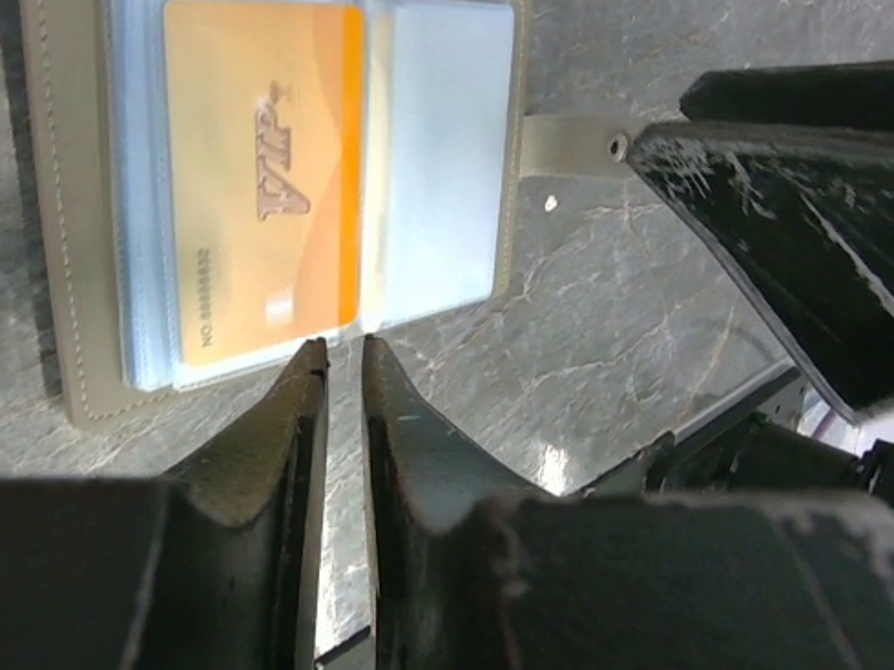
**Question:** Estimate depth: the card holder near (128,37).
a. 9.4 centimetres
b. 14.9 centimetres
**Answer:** b. 14.9 centimetres

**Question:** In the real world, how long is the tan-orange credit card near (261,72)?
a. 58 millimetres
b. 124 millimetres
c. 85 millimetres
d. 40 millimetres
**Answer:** c. 85 millimetres

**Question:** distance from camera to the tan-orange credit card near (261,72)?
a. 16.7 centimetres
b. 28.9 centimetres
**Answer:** a. 16.7 centimetres

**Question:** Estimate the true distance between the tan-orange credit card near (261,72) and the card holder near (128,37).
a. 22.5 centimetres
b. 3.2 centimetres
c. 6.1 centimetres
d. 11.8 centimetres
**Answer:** b. 3.2 centimetres

